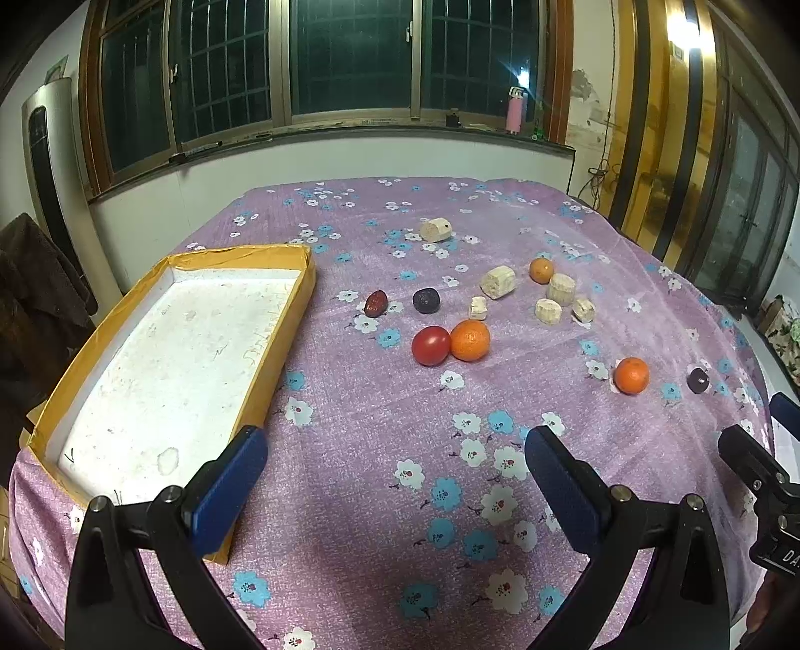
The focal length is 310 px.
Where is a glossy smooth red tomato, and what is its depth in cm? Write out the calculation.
Pixel: (431, 344)
Opposite edges: (411, 346), (450, 346)
Size in pixels = 450 - 411 = 39 px
Actual size ≈ 2.9 cm
Depth = focal length · actual size / size in pixels = 310 · 2.9 / 39 = 23.1 cm
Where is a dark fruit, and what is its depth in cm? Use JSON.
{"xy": [426, 301], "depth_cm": 28.3}
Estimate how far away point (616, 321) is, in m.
0.283
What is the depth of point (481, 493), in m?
0.164
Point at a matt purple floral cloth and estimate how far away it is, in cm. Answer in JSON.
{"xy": [398, 522], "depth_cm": 15.2}
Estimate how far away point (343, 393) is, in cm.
22.1
